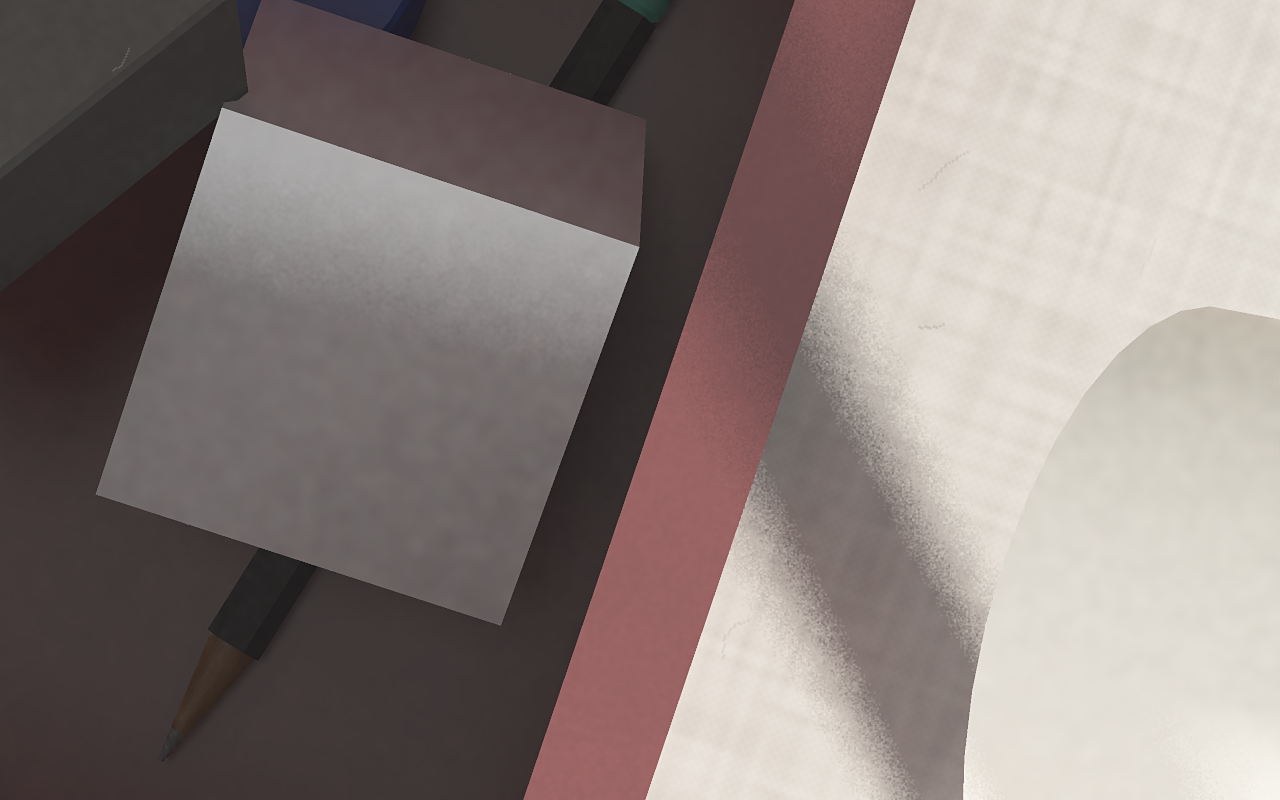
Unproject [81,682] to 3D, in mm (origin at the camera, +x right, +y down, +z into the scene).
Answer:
(-75, 38, 592)

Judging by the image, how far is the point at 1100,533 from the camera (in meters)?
0.411

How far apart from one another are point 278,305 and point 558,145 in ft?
0.148

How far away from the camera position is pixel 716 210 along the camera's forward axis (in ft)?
1.951

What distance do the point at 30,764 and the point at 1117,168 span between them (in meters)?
0.167

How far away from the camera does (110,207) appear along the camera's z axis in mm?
595

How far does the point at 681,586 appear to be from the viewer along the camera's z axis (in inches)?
16.74

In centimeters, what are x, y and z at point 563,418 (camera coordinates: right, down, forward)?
(-0.9, 0.2, 53.3)

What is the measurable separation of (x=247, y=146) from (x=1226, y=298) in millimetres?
148

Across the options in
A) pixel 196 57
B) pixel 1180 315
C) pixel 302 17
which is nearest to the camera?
pixel 1180 315

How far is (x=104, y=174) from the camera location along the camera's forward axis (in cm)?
51.2

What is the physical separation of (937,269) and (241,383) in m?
0.111

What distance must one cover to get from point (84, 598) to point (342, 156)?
0.321 feet

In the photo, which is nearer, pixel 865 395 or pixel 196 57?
pixel 196 57

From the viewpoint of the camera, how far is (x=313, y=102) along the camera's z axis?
53.3 cm

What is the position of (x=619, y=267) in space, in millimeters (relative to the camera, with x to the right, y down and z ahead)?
(-2, -16, 526)

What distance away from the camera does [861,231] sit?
0.597 metres

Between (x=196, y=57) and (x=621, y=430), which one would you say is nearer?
(x=196, y=57)

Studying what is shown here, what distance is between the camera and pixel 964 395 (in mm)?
596

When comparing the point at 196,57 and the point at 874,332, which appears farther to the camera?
the point at 874,332

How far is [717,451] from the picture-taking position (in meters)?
0.426

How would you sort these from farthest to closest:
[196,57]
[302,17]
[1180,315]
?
1. [302,17]
2. [196,57]
3. [1180,315]

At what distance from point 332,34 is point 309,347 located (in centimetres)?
5.1
